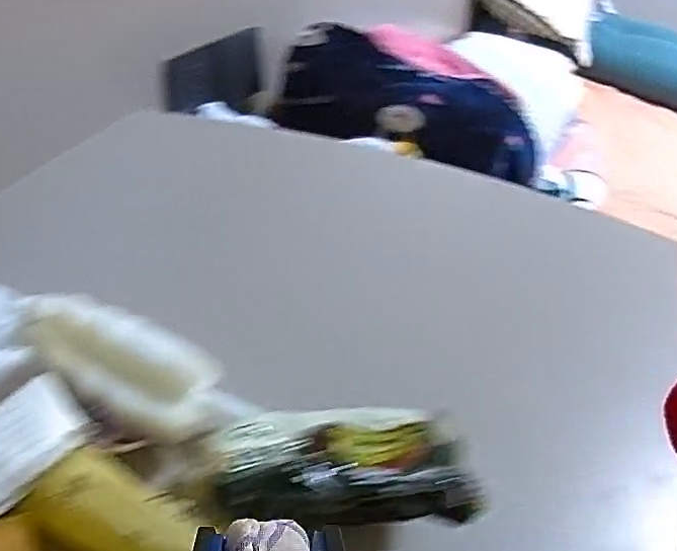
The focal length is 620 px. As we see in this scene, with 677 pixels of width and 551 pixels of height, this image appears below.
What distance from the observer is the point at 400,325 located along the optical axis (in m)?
0.324

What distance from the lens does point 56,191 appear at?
1.450 ft

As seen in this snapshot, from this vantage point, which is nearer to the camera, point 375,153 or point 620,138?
point 375,153

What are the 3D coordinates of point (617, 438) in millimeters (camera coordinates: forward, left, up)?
(269, -134, -70)

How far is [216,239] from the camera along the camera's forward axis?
38.5 cm

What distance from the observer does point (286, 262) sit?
14.40 inches

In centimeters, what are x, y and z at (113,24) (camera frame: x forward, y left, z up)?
(51.4, 19.4, 23.8)

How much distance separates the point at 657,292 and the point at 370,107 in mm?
395

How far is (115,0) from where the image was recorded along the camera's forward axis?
1.658 ft

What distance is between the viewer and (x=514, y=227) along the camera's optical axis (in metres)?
0.420

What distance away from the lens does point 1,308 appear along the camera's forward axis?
30.1cm

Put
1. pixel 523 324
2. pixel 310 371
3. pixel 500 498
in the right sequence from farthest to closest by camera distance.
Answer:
pixel 523 324
pixel 310 371
pixel 500 498

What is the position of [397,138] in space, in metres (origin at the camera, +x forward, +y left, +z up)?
(0.657, -0.064, 0.148)

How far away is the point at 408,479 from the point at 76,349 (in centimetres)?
13.7

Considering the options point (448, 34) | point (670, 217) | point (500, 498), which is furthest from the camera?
point (448, 34)

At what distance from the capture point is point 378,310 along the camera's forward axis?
1.095 feet

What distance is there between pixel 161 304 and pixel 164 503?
0.502 ft

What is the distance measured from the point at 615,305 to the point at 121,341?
28.3 centimetres

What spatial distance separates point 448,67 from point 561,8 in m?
1.206

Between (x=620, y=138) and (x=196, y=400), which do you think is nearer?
(x=196, y=400)

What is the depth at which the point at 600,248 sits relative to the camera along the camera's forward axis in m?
0.409

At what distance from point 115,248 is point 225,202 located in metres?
0.085

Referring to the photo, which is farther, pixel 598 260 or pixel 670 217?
pixel 670 217
